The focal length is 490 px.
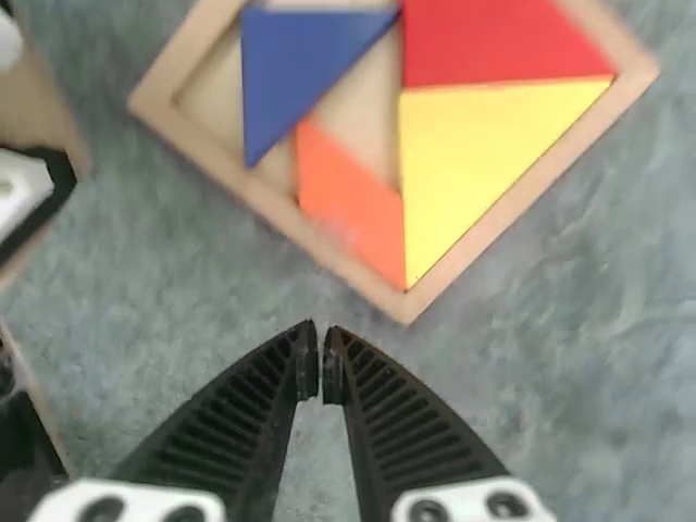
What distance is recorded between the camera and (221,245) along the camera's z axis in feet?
0.59

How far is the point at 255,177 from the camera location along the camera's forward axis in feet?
0.55

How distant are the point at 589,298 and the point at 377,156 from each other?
0.10 meters

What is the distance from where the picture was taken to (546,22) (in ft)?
0.50

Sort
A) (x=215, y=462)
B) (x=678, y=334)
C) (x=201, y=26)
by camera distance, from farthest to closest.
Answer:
(x=678, y=334)
(x=201, y=26)
(x=215, y=462)

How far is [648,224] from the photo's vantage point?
18.4cm

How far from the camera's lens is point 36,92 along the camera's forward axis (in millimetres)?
161

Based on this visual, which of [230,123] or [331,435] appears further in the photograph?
[331,435]

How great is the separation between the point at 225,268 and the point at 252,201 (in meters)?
0.03

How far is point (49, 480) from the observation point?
201 mm

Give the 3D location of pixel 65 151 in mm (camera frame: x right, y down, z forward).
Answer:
(-99, -37, 167)

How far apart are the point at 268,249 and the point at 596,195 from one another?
0.399 feet

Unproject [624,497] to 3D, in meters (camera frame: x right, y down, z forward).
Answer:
(0.124, 0.110, 0.228)

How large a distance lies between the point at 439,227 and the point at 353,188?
0.113ft

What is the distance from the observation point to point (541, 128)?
6.60 inches

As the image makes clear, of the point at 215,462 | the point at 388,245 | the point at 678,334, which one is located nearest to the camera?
the point at 215,462

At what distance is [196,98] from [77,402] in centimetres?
12.9

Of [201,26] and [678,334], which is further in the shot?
[678,334]

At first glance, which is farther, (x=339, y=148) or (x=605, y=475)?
(x=605, y=475)

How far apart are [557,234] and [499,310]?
0.04m

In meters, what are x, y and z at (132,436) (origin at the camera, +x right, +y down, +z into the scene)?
(-0.093, 0.072, 0.203)

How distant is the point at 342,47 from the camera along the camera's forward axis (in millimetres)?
150

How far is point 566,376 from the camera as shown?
0.671 feet
